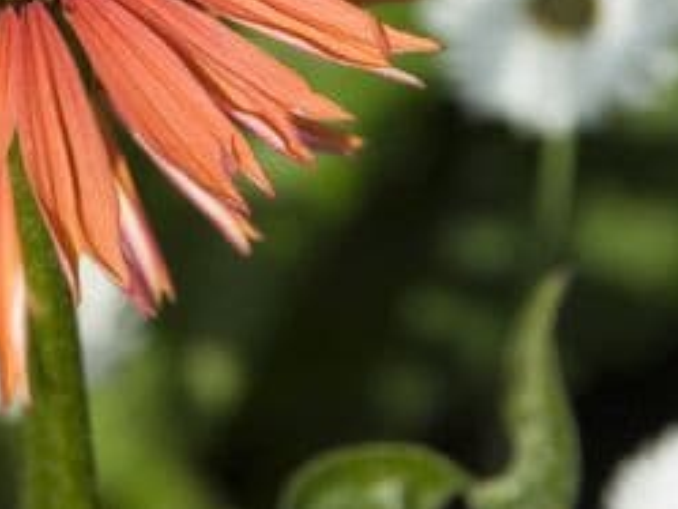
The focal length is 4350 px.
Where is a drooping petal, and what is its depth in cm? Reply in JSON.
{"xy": [69, 153], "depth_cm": 47.3}
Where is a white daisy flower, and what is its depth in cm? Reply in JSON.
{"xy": [562, 1], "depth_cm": 66.5}
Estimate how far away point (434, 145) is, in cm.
82.5
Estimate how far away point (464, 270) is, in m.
0.80
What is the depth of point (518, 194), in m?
0.79
